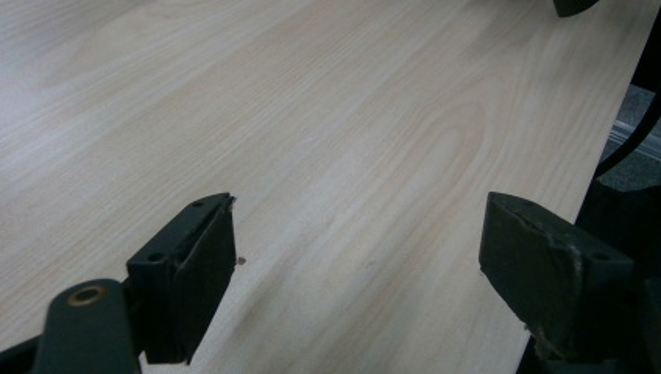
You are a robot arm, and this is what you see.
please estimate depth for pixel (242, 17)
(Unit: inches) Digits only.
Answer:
8
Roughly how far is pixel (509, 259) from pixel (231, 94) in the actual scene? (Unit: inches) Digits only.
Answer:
6
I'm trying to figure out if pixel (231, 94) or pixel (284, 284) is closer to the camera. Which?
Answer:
pixel (284, 284)
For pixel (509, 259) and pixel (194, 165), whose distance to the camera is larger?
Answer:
pixel (194, 165)
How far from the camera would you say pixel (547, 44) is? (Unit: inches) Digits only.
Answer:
8
